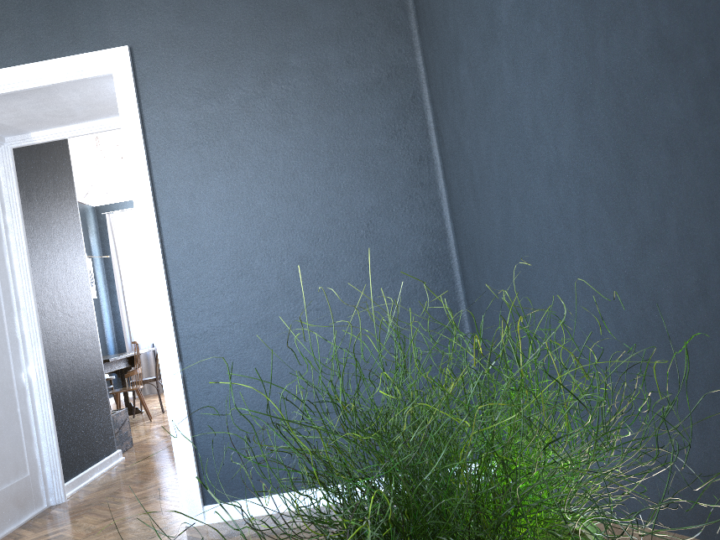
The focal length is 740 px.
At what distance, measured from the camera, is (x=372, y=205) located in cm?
348

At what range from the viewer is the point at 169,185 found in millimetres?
3494

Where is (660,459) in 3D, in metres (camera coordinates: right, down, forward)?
(0.52, 0.33, 1.31)

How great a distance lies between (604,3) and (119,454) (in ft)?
16.9

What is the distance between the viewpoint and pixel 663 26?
1018mm

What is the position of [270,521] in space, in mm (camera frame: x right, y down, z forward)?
(-399, 1120, 3298)

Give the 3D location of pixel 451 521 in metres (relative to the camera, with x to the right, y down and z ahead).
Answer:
(0.06, 0.18, 0.53)

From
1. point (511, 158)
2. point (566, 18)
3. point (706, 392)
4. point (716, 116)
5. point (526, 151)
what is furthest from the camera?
point (511, 158)

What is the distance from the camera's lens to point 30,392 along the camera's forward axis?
4.33 meters

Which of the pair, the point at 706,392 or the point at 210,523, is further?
the point at 210,523

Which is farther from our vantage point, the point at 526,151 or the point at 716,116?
the point at 526,151

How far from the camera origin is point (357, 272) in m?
3.47

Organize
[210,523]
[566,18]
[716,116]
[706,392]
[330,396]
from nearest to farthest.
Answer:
[330,396] → [716,116] → [706,392] → [566,18] → [210,523]

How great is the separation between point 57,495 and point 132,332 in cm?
684

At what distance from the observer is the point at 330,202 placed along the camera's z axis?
3.48 meters

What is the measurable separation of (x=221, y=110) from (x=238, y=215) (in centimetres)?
51

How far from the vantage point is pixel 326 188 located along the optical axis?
137 inches

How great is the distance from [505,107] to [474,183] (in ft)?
2.28

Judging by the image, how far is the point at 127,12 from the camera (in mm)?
3524

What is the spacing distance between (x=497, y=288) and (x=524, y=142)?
32.8 inches

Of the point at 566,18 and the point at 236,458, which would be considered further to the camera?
the point at 236,458

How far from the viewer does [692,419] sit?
1141 millimetres

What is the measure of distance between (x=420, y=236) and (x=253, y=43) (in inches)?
47.6
